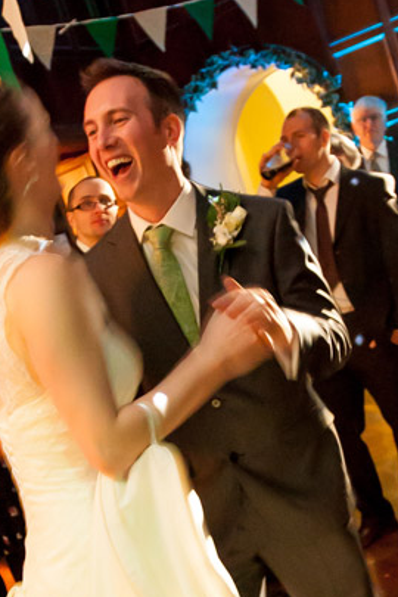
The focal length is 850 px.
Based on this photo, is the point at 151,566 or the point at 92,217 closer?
the point at 151,566

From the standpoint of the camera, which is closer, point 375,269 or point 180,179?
point 180,179

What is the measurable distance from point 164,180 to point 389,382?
6.41ft

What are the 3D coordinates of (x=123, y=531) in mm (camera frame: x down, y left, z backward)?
(383, 125, -1371)

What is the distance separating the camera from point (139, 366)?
1551 mm

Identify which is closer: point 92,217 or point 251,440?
point 251,440

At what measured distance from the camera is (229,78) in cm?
753

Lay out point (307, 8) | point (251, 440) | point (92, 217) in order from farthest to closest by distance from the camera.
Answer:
point (307, 8), point (92, 217), point (251, 440)

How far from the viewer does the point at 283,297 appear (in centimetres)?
194

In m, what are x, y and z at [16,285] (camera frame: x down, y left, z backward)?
(-0.02, 0.29, -1.35)

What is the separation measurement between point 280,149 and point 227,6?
11.2 ft

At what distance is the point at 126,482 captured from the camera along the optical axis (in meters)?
1.40

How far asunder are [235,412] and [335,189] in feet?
6.40

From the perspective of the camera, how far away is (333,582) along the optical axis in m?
1.87

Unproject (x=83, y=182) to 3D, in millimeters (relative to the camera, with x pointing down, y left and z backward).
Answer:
(-467, 471, -3520)

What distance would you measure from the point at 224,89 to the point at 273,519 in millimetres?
6183

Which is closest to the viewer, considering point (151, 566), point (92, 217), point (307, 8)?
point (151, 566)

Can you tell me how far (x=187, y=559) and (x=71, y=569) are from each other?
0.72ft

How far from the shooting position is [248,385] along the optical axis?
186 cm

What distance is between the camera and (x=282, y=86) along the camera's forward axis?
855 centimetres

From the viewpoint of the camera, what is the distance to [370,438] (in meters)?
5.29

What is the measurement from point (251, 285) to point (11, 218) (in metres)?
0.65

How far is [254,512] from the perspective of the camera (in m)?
1.90
